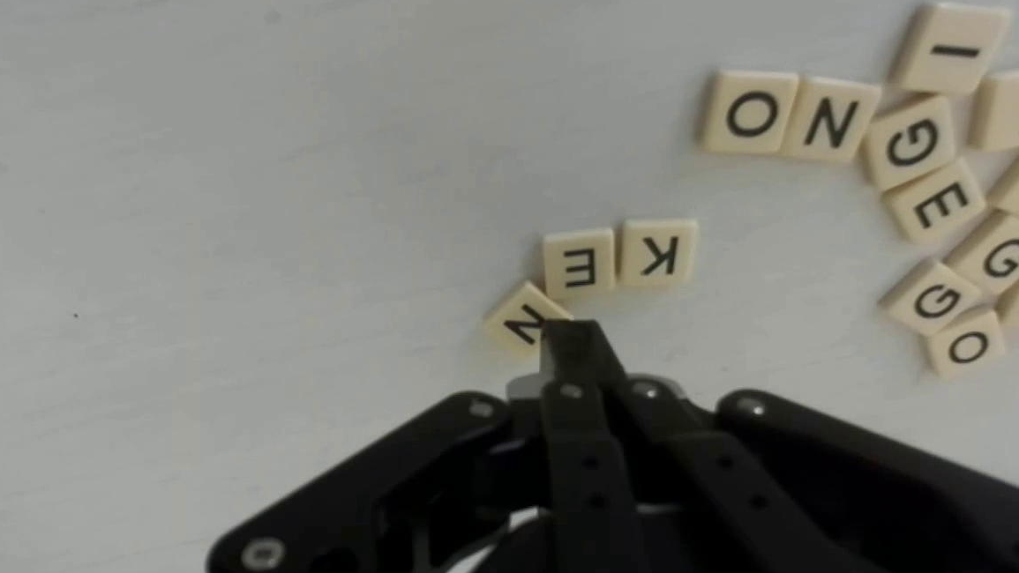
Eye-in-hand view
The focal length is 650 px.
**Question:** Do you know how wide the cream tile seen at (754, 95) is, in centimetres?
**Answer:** It's about 1.9 centimetres across.

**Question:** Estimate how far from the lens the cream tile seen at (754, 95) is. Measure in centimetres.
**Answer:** I'd estimate 15.0 centimetres.

